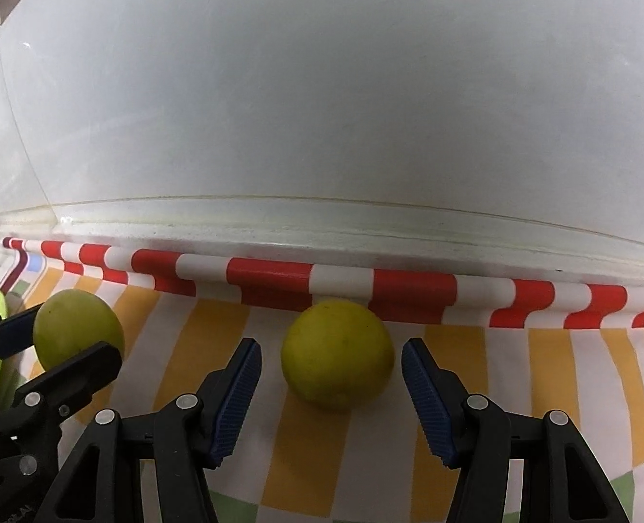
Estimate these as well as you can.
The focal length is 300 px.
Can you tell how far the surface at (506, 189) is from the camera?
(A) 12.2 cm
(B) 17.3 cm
A

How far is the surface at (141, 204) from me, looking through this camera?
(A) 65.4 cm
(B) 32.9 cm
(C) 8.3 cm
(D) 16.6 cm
D

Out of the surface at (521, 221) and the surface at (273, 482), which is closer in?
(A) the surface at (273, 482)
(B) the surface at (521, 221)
A

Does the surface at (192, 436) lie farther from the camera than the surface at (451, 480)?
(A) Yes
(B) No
B

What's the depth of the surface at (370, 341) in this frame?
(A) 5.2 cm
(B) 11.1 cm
B

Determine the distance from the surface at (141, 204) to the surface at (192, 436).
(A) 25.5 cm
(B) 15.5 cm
B

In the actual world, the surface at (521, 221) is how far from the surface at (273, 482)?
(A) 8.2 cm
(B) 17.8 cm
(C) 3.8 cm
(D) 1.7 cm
B

